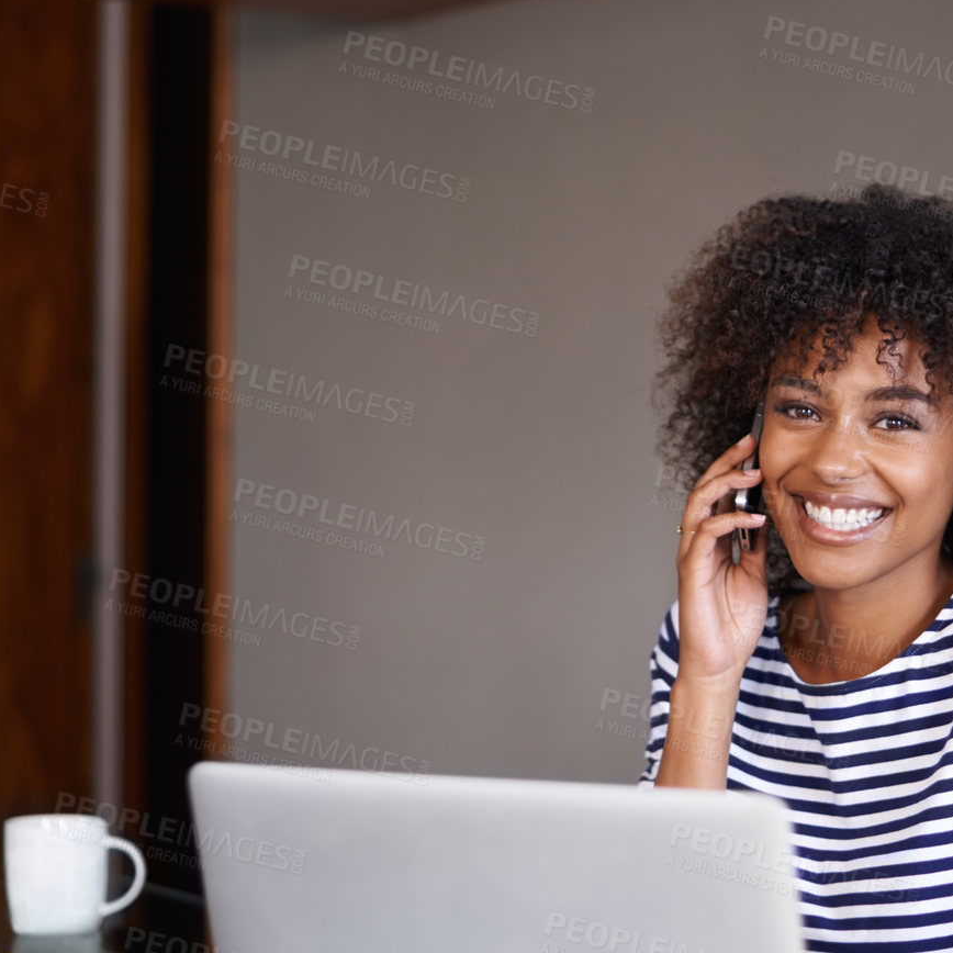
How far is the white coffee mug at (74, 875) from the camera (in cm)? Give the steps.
Endpoints: (4, 875), (146, 875)
Physical size ≈ 12.7 cm
Apparent size = 146 − 4 = 142 px
Focal length ≈ 1840 px
Distance = focal length × physical size / apparent size = 1840 × 12.7 / 142 = 164.6 cm
